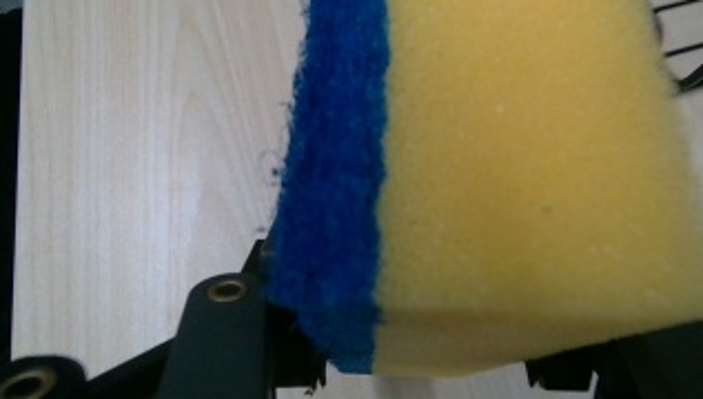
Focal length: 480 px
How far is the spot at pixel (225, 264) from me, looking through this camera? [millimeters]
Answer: Approx. 169 millimeters.
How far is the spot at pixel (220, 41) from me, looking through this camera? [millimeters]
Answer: Approx. 204 millimeters.
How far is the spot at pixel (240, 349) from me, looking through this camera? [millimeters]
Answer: Approx. 65 millimeters.
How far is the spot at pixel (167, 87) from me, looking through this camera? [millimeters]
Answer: Approx. 196 millimeters.
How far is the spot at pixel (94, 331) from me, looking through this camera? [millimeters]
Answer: Approx. 162 millimeters.
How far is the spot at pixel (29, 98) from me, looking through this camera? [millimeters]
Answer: Approx. 198 millimeters.
